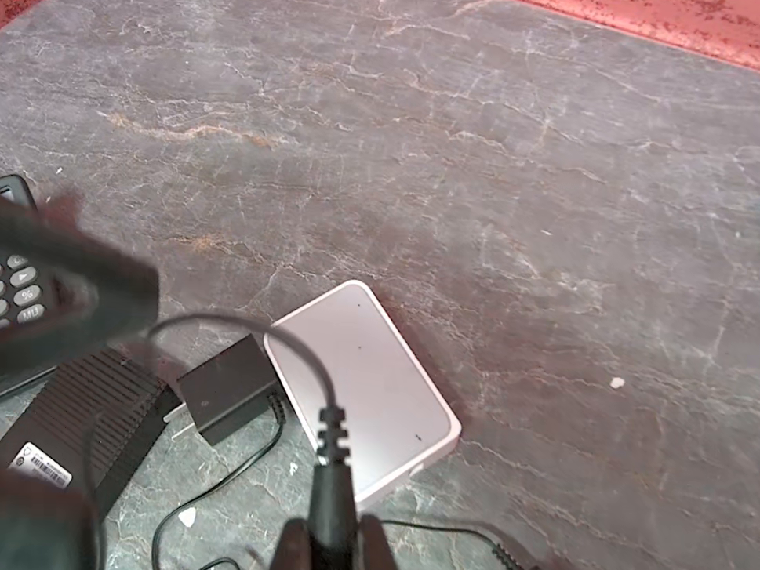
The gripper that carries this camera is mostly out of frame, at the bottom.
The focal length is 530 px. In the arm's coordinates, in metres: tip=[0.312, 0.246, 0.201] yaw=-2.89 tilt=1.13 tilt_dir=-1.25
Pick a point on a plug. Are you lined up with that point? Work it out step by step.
Plug: at (331, 442)
Where the gripper would land if it went straight down: (317, 549)
Offset right in the image ≈ 0.002 m
Offset up in the image ≈ 0.017 m
Image right, in the arm's axes = (cos(yaw), sin(yaw)) = (cos(-2.89), sin(-2.89)) = (-0.969, -0.249)
Image up, in the arm's axes = (-sin(yaw), cos(yaw)) = (0.249, -0.969)
Move = offset right × image right + offset up × image up = 0.002 × (-0.969, -0.249) + 0.017 × (0.249, -0.969) = (0.002, -0.017) m
Goal = tip + move = (0.312, 0.246) + (0.002, -0.017) = (0.314, 0.229) m
Length of the move = √(0.002² + (-0.017)²) = 0.017 m
Lined up (within 0.02 m)? 0.017 < 0.02, so yes
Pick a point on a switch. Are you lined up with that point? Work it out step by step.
Switch: at (365, 389)
Where the gripper would land if it went straight down: (317, 549)
Offset right in the image ≈ 0.000 m
Offset up in the image ≈ 0.098 m
Image right, in the arm's axes = (cos(yaw), sin(yaw)) = (cos(-2.89), sin(-2.89)) = (-0.969, -0.249)
Image up, in the arm's axes = (-sin(yaw), cos(yaw)) = (0.249, -0.969)
Move = offset right × image right + offset up × image up = 0.000 × (-0.969, -0.249) + 0.098 × (0.249, -0.969) = (0.024, -0.095) m
Goal = tip + move = (0.312, 0.246) + (0.024, -0.095) = (0.336, 0.151) m
Length of the move = √(0.024² + (-0.095)²) = 0.098 m
Lined up (within 0.02 m)? 0.098 ≥ 0.02, so no
